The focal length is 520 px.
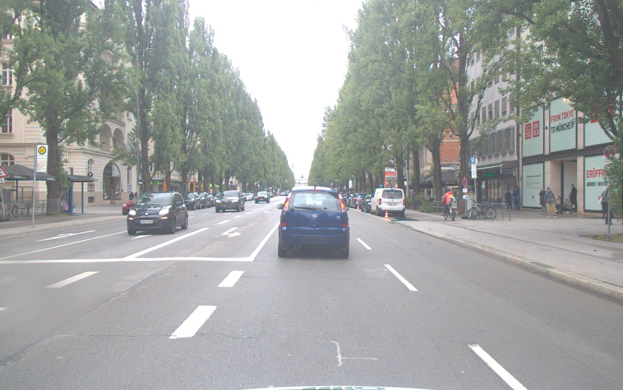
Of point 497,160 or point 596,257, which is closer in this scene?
point 596,257

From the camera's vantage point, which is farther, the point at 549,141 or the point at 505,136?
the point at 505,136

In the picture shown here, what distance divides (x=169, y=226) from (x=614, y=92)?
16.0 metres

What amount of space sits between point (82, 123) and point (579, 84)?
28.0 meters

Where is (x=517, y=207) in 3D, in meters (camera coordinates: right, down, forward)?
(16.07, 1.19, 42.01)

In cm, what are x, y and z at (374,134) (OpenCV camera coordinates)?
(650, -620, 5912)

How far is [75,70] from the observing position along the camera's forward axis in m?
32.8

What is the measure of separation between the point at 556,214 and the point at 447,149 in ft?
119

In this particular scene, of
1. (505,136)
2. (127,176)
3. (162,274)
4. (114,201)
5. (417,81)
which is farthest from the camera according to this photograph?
(127,176)

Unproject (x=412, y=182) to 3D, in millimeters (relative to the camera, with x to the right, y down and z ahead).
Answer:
(8909, -865, 48577)

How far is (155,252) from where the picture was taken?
43.5 ft

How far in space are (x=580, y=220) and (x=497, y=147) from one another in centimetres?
2023

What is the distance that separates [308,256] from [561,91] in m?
11.0

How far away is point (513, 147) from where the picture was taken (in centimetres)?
4370

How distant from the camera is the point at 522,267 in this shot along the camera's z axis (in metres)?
11.5

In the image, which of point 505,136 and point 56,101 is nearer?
point 56,101

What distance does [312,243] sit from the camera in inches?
446

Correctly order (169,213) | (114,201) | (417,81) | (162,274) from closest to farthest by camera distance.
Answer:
1. (162,274)
2. (169,213)
3. (417,81)
4. (114,201)

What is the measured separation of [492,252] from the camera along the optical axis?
45.2 feet

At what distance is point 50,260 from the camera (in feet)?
39.6

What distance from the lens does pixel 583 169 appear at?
3276 centimetres

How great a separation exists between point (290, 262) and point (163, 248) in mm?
4553

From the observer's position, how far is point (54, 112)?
33442mm
